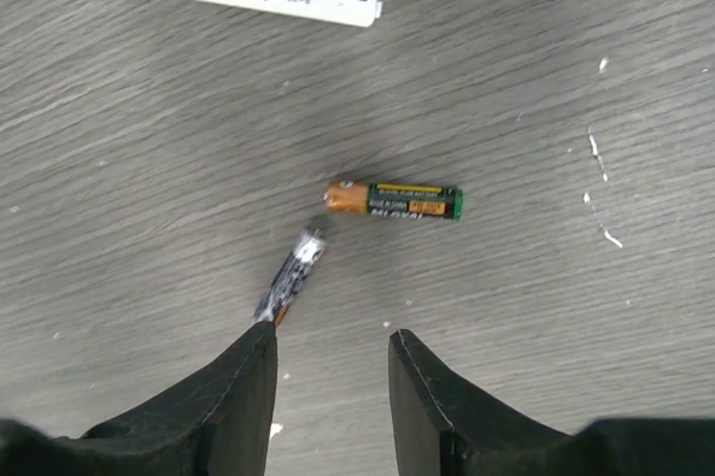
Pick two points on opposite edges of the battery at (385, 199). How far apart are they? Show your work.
Real span ~ 4.3 cm
Edges: (324, 196), (462, 204)
Apparent span = sqrt((462 - 324)**2 + (204 - 196)**2) = 138 px
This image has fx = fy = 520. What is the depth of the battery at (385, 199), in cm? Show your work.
Depth = focal length * real span / apparent span = 520 * 4.3 / 138 = 16.2 cm
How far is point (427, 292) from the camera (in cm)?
17.9
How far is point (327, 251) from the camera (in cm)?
18.1
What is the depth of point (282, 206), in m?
0.179
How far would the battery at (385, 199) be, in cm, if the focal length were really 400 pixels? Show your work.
Depth = focal length * real span / apparent span = 400 * 4.3 / 138 = 12.5 cm
